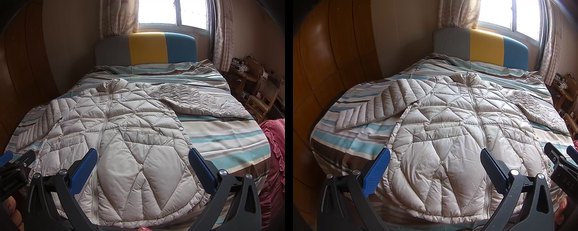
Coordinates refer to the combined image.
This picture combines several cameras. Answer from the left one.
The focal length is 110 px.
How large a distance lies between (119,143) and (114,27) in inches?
50.61

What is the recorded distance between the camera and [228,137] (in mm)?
325

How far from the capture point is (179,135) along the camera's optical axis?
315 millimetres

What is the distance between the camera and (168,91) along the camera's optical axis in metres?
0.49

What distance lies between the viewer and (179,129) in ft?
1.15

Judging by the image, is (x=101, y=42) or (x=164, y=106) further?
(x=101, y=42)

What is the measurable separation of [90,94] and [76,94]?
27.2 cm

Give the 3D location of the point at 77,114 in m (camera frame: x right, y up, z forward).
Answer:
(-0.280, 0.021, 0.413)

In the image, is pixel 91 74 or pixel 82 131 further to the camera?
pixel 91 74

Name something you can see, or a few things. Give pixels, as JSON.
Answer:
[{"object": "wicker chair", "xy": [263, 99]}, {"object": "cluttered wooden side table", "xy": [244, 74]}, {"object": "crimson ruffled fabric", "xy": [272, 160]}]

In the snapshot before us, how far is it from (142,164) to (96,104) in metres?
0.37

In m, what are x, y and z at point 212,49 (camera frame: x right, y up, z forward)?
(1.040, 1.046, 1.142)

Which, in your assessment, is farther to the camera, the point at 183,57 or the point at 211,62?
the point at 211,62

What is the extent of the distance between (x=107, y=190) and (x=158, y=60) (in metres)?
1.20

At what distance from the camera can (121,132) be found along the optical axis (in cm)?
32.3

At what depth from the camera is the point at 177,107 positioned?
440 millimetres

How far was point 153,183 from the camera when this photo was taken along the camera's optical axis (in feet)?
0.68

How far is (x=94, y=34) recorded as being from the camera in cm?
103.1
